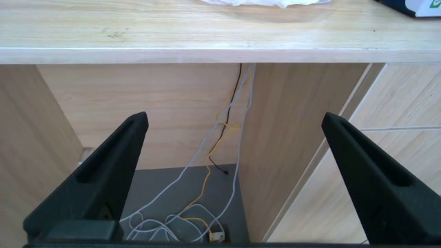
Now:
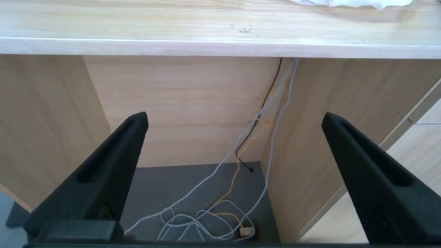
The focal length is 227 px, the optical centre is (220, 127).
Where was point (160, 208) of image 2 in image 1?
[129, 212]
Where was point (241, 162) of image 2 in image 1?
[214, 165]
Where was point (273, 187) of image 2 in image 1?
[245, 190]
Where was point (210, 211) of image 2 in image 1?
[180, 215]
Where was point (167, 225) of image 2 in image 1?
[134, 231]
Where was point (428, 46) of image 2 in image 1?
[321, 49]
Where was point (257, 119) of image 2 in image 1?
[226, 121]
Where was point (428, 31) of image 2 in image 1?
[331, 33]
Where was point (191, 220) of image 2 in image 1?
[159, 225]
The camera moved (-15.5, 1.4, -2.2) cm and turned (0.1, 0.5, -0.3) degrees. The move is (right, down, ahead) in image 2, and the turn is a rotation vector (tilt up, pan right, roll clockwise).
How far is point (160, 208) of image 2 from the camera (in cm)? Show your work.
Match in image 1: (129, 212)
Lens distortion: small
With the camera's turn undone = (129, 212) rotated by (-0.1, -0.5, 0.3) degrees = (126, 212)
Shift in x = 126 - 160 = -34 px
Pixels from centre = 126 - 220 = -94 px
Depth = (focal length * move right - pixels from centre * move ahead) / shift = (227 * (-15.5) - (-94) * (-2.2)) / (-34) = (-3518.5 - 206.8) / (-34) = -3725.3 / (-34) = 109.6 cm
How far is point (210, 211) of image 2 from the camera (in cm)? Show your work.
Match in image 1: (180, 215)
Lens distortion: small
With the camera's turn undone = (180, 215) rotated by (-0.1, -0.5, 0.3) degrees = (177, 215)
Shift in x = 177 - 210 = -33 px
Pixels from centre = 177 - 220 = -43 px
Depth = (focal length * move right - pixels from centre * move ahead) / shift = (227 * (-15.5) - (-43) * (-2.2)) / (-33) = (-3518.5 - 94.6) / (-33) = -3613.1 / (-33) = 109.5 cm
